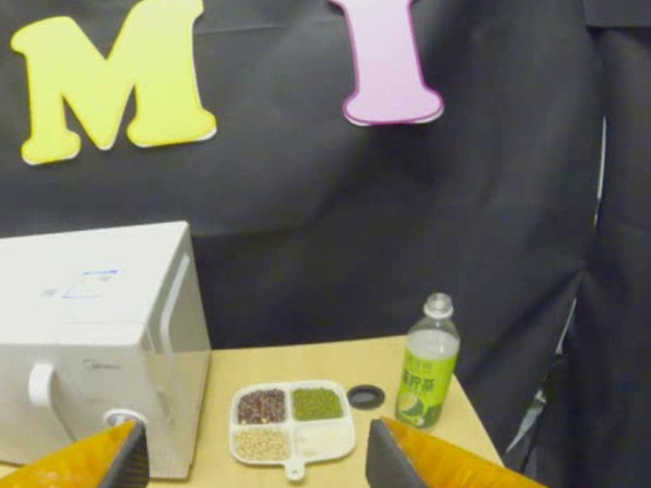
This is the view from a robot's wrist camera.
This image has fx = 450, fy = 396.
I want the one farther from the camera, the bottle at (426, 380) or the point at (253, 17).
I think the point at (253, 17).
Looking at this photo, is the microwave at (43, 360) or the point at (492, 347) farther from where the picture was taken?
The point at (492, 347) lies farther out.
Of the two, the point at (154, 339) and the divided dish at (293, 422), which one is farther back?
The divided dish at (293, 422) is the farther one.
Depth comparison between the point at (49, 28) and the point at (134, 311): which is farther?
The point at (49, 28) is farther.
